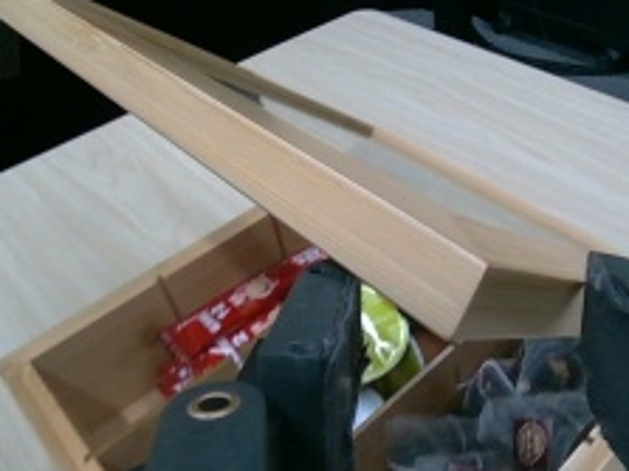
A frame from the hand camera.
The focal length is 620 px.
Looking at this photo, would you say point [156, 139] is nearer to the camera than point [300, 187]? No
Distance between point [173, 94] and point [458, 379] please
[inches] Just the number. 7.9
Who's farther from the camera here, point [545, 455] or point [602, 145]? point [602, 145]
Guess how far point [458, 379] is from the lens. [inches] Just the number. 10.8
How much distance lies between point [545, 455] and point [111, 249], point to point (inches)? Just the number. 13.7
How far from the camera would you say point [173, 94] is (inches)? Just the number. 4.8
Measure how far point [156, 139] and point [602, 145] are from each other. [inches] Just the number. 15.0
